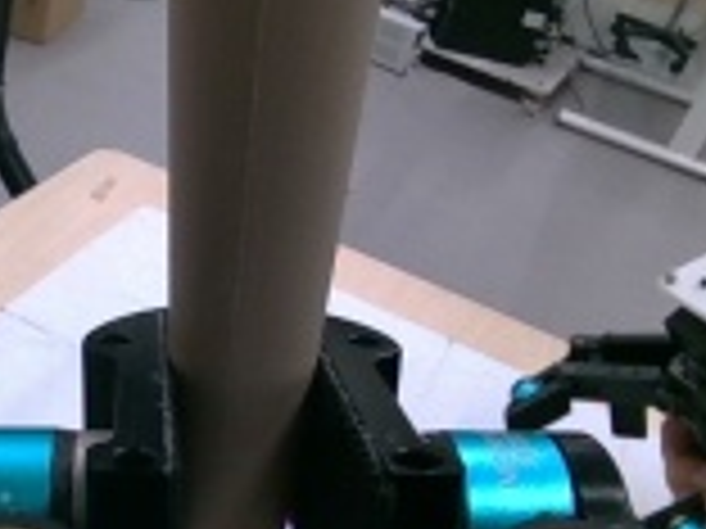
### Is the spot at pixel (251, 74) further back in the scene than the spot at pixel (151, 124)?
Nope

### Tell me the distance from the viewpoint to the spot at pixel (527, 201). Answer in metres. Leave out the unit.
2.69

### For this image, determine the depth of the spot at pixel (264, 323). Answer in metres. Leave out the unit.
0.09

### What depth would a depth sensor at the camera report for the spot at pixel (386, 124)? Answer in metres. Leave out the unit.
2.86

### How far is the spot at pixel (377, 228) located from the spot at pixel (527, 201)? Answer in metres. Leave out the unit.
0.54

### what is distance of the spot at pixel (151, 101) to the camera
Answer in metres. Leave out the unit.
2.53

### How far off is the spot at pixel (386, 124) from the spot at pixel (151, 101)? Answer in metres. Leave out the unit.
0.68

